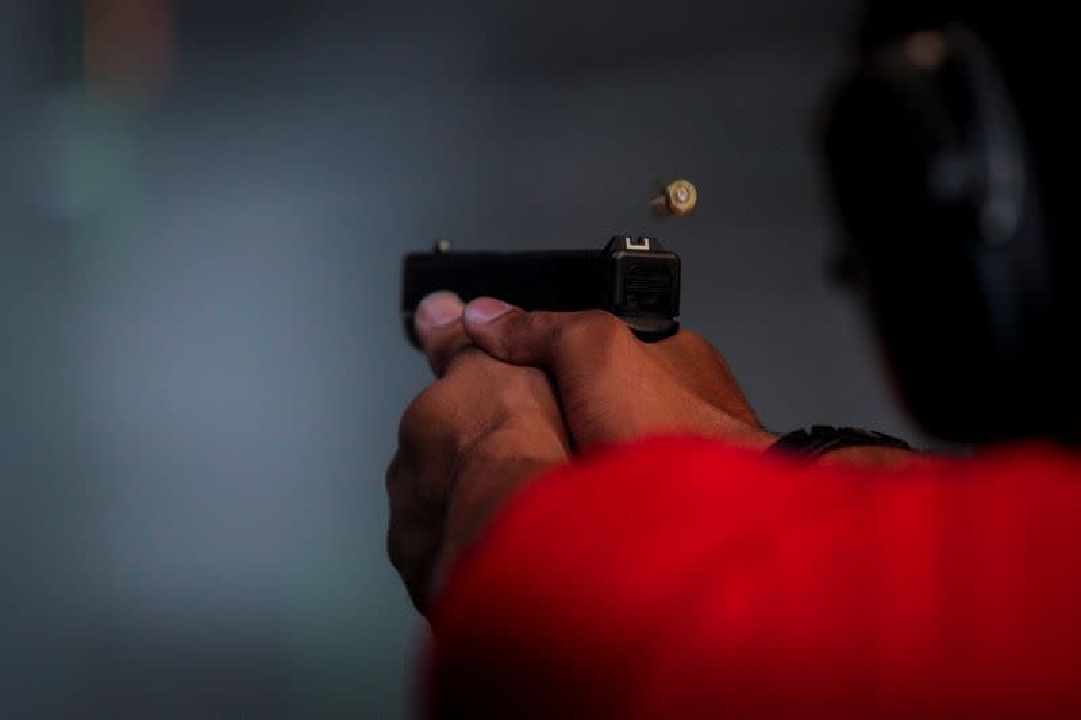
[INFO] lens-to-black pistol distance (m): 0.720
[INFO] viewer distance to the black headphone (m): 0.472
